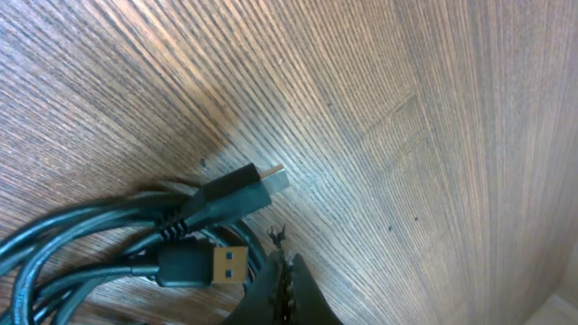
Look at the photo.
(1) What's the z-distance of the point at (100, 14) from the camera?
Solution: About 9 centimeters.
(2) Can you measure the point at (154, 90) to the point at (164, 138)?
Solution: About 2 centimeters.
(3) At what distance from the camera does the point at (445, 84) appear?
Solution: About 18 centimeters.
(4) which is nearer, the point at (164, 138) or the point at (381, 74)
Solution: The point at (164, 138).
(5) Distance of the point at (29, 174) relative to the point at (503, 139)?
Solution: About 30 centimeters.
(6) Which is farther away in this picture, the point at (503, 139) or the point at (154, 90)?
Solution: The point at (503, 139).
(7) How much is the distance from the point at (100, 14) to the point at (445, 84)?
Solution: About 17 centimeters.
